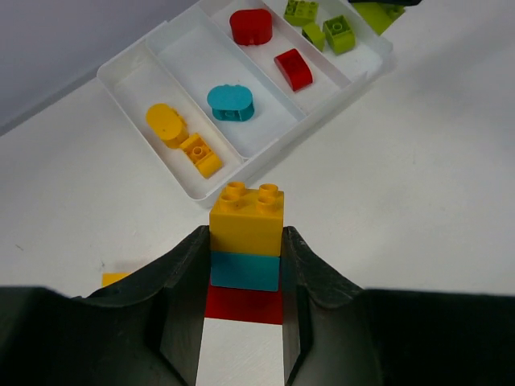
In this photo, the way the wide lime green brick at (339,32) must go, left or right, to reach the red lego at (228,303) is left.
Pushing the red lego at (228,303) to the wide lime green brick at (339,32) moves it, in depth from the camera, farther
the white tray at (190,55) is the destination; in depth from the camera, the red lego at (228,303) goes farther
The side of the image the wide lime green brick at (339,32) must move toward to reach the white tray at (190,55) is the left.
Looking at the image, the white tray at (190,55) is positioned relative to the red lego at (228,303) in this vertical direction: up.
